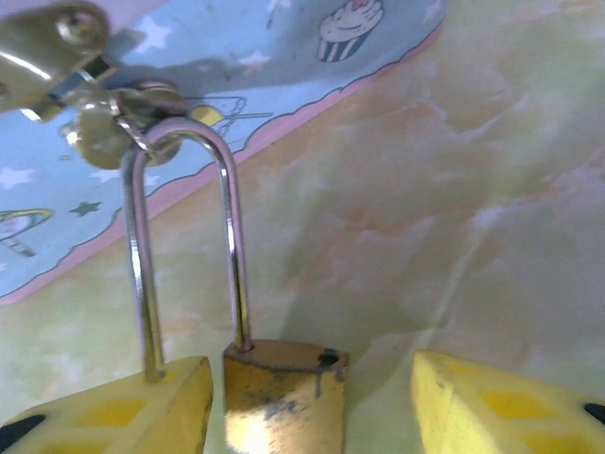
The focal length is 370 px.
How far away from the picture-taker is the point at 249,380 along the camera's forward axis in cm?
8.3

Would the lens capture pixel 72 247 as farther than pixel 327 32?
Yes

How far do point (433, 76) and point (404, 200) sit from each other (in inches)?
1.49

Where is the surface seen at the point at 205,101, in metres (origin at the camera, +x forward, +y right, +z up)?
(0.079, -0.021, 0.027)

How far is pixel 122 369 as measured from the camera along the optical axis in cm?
10.8

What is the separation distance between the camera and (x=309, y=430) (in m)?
0.08

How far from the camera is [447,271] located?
0.319 feet

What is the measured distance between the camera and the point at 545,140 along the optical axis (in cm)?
9.8

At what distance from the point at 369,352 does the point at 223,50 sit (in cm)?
7.9

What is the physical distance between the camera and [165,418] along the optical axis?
6.5 cm

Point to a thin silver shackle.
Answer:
(235,255)

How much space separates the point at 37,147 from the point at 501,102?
0.11 meters

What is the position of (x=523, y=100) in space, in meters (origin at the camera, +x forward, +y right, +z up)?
(0.101, 0.060, 0.035)

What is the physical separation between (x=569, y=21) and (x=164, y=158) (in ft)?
0.38

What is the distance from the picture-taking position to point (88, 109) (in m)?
0.06

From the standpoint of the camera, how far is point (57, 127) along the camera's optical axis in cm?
6.4

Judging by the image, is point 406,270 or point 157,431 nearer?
point 157,431
